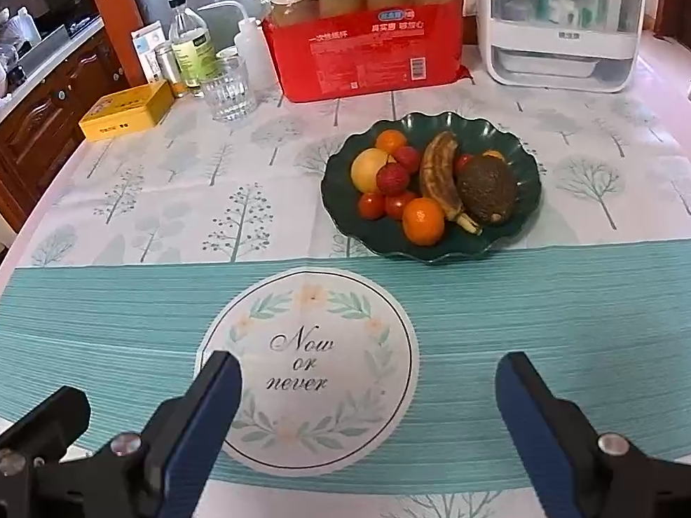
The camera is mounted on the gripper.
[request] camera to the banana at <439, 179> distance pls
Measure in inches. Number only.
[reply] 16.9
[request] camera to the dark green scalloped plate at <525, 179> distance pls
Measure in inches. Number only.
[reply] 17.6
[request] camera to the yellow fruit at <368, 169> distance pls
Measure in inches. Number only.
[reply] 17.7
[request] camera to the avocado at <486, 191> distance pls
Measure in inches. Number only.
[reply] 15.8
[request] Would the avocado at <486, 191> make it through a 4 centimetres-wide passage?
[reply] no
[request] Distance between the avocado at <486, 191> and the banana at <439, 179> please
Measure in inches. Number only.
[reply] 2.1
